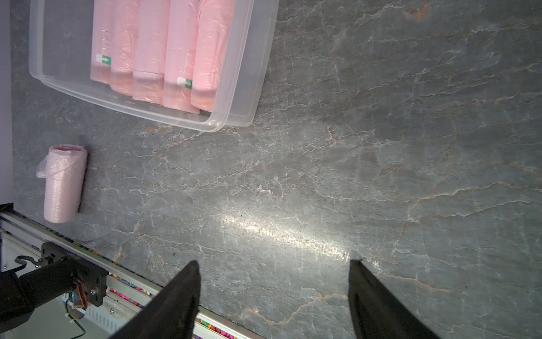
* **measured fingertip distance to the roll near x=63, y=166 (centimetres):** 43
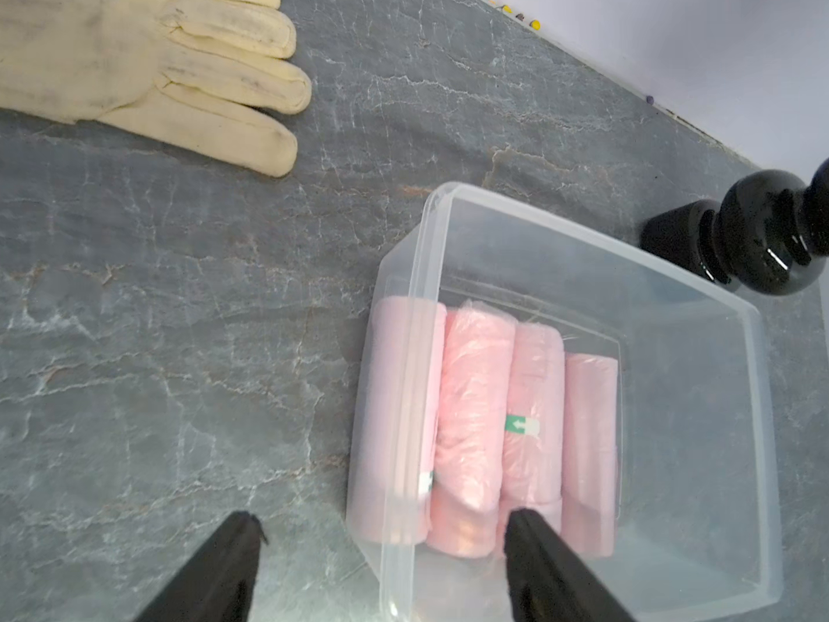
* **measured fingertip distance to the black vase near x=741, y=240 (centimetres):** 40
